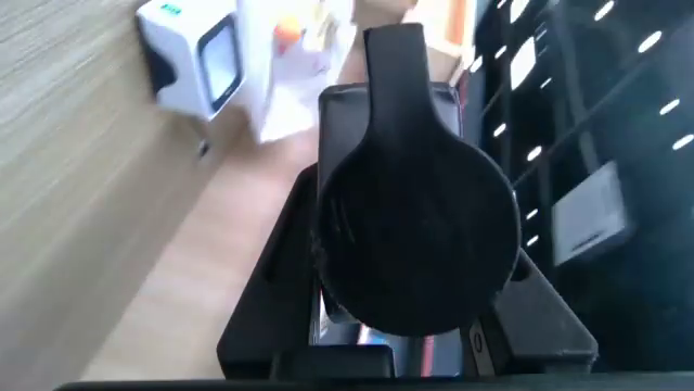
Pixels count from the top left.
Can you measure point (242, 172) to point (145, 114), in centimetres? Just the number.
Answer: 26.2
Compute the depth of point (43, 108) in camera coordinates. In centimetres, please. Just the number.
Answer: 27.1
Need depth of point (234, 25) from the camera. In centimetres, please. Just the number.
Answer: 38.6
